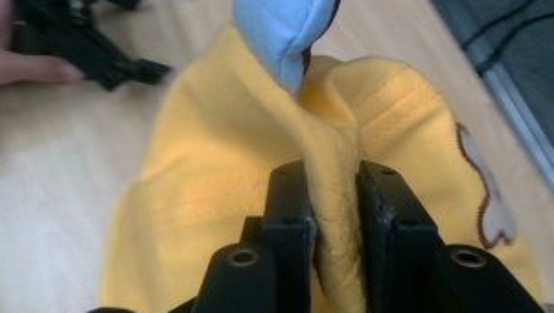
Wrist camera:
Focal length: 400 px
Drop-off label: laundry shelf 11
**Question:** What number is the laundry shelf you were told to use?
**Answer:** Shelf 11

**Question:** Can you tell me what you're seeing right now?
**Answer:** I see my black gripper jaws around a fold of soft yellow fabric with blue and grey patches, above a light wooden surface, with part of a hand and another black device at the upper left.

**Question:** The point at <41, 247> is how far from the camera in cm?
**Answer:** 33.6 centimetres

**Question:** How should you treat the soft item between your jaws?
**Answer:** Hold it firmly but lift it slowly so the fabric doesn't slip or stretch.

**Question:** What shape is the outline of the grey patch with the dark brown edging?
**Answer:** Rounded and wavy, with lobes

